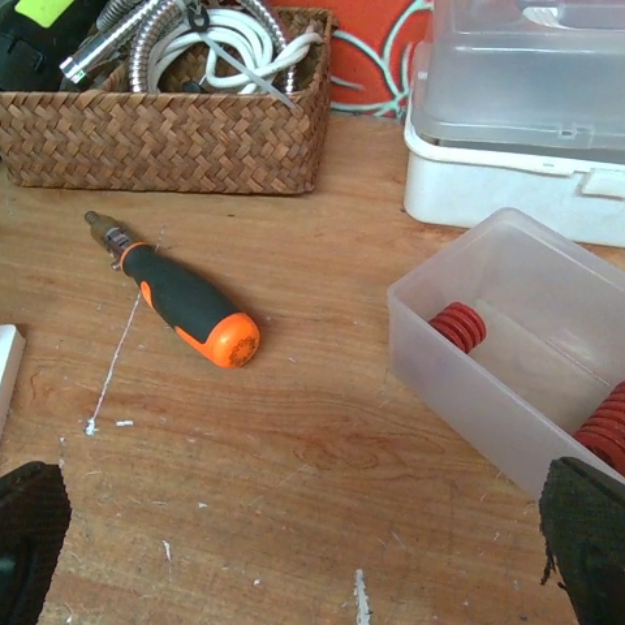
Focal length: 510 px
Determine whether the screwdriver is narrower than 17 mm. Write 1 for yes and 0 for no.
Answer: 0
Distance of the basket seen at (154, 124) relative to the white lidded box seen at (578, 119)?
Answer: 283 mm
Which is the far one, the white lidded box or the basket?
Answer: The basket
